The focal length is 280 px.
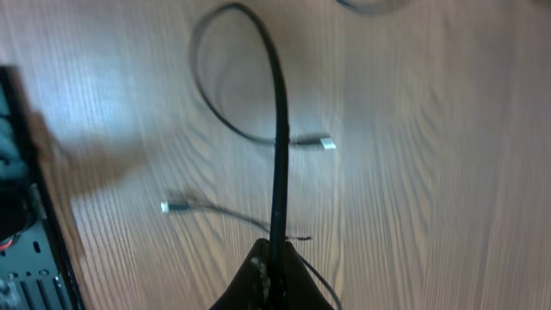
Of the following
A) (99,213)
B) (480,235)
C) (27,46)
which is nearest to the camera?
(27,46)

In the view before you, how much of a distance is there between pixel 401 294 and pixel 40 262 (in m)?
0.488

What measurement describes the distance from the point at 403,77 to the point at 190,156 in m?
0.270

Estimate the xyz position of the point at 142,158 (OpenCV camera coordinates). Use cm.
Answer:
(-16.2, 0.4, 33.7)

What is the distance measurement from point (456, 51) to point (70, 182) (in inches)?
19.27

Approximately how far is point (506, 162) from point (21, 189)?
588mm

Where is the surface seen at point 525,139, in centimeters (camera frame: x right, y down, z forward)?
(32.4, -2.0, 36.0)

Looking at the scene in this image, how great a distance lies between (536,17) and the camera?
12.56 inches

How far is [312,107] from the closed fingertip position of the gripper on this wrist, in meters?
0.257

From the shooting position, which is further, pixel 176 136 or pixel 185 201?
pixel 185 201

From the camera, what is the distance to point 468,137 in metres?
0.354

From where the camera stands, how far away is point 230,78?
0.317 m

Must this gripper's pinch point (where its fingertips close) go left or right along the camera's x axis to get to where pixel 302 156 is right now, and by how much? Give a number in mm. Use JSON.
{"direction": "right", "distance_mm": 33}

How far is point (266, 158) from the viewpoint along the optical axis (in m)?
0.346

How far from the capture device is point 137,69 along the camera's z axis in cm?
30.9

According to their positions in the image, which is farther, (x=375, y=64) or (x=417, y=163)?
(x=417, y=163)

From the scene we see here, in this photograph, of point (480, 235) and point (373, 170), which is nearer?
point (373, 170)

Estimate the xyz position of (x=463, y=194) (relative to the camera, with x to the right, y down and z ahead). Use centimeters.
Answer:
(25.3, 5.2, 37.5)

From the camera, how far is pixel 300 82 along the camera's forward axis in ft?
1.060

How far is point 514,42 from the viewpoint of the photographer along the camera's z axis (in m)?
0.325

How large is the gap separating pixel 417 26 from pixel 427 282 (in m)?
0.356

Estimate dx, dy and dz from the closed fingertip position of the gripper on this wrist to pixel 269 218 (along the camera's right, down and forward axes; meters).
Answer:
(-0.009, 0.049, 0.274)

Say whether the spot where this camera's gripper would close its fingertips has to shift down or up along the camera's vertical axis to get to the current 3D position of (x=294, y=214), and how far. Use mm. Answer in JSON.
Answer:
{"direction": "down", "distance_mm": 44}

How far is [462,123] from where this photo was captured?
13.72 inches

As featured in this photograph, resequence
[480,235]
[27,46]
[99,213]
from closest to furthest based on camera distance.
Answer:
1. [27,46]
2. [99,213]
3. [480,235]

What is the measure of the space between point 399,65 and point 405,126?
0.239 feet

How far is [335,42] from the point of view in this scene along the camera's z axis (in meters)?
0.313
